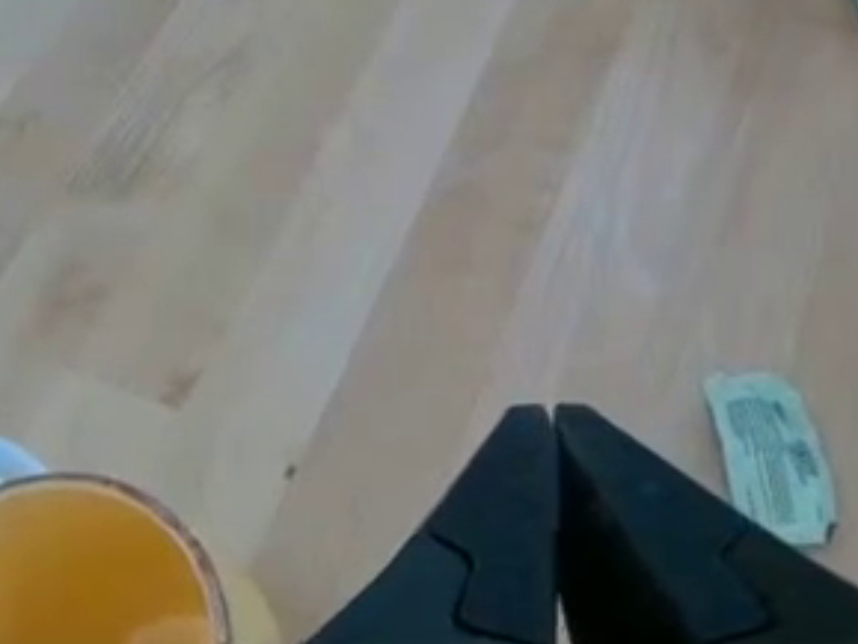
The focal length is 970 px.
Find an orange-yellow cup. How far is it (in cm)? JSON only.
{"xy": [60, 568], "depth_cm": 22.4}
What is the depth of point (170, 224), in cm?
36.6
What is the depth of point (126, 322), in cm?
34.8
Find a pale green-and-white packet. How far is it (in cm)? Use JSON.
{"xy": [773, 452], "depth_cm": 30.2}
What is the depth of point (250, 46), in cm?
40.4
